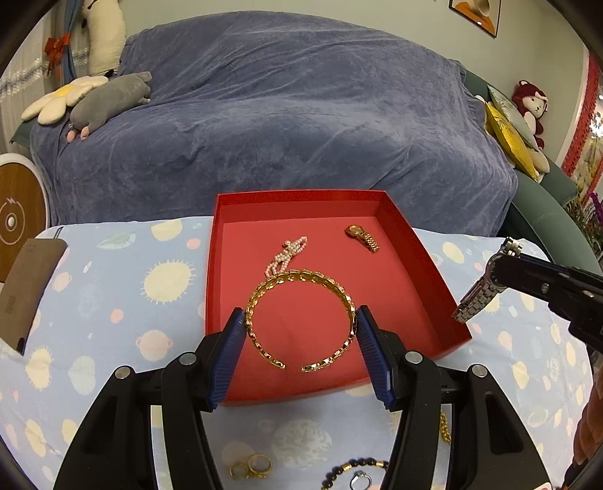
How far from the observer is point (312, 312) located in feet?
0.79

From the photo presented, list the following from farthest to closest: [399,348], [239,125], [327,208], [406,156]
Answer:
[406,156], [239,125], [327,208], [399,348]

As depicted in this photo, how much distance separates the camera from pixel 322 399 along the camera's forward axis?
17.8cm

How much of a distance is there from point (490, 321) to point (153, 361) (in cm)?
42.4

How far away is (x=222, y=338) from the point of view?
8.8 cm

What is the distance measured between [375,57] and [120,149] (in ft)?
3.88

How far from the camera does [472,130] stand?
2.897ft

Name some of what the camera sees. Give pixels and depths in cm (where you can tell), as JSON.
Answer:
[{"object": "small gold watch", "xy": [361, 235], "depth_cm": 31.2}, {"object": "shallow red box", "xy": [221, 272], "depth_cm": 26.1}, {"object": "blue-covered sofa", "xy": [285, 124], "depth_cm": 64.7}, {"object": "gold open bangle", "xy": [301, 298]}, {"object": "silver watch", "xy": [478, 295], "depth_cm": 12.4}, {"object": "dark bead bracelet", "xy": [353, 463]}]

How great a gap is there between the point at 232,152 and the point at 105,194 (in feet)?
1.72

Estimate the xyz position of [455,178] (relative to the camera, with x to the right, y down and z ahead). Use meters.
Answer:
(0.587, -0.260, 0.742)

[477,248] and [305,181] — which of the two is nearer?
[477,248]

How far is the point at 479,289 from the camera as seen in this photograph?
123mm

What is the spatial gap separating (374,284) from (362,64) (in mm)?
1087

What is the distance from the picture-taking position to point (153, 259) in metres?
0.26

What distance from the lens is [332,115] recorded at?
715mm

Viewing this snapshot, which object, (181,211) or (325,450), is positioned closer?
(325,450)

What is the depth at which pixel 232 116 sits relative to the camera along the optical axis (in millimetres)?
648

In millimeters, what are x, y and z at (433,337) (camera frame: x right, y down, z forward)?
(153, 106, 226)
